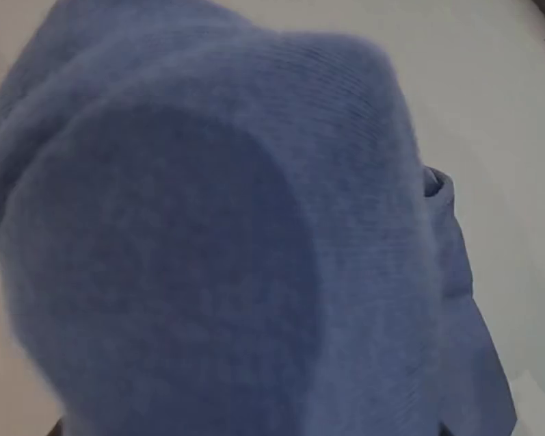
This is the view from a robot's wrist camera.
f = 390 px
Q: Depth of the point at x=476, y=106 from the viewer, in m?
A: 0.361 meters
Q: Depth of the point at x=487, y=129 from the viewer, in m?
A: 0.351 meters
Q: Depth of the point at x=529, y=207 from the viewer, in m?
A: 0.336 meters
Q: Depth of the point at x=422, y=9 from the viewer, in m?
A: 0.403 meters
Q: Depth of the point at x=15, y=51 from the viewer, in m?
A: 0.161 meters
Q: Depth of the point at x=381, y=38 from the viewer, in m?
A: 0.322 meters
